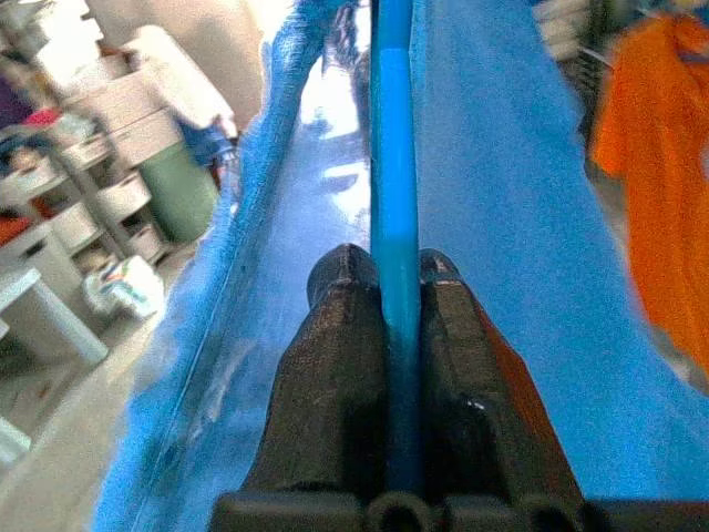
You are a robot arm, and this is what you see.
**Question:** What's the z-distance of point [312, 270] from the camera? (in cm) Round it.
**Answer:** Close to 9 cm.

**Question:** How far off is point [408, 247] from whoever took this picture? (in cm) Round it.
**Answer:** Roughly 8 cm.

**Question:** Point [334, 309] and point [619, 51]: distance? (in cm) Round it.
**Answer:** approx 86 cm

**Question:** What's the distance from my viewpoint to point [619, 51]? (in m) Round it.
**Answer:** The camera is 0.73 m from point [619, 51].

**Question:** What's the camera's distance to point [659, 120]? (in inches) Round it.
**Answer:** Close to 28 in.

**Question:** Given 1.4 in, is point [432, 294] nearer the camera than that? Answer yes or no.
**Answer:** No

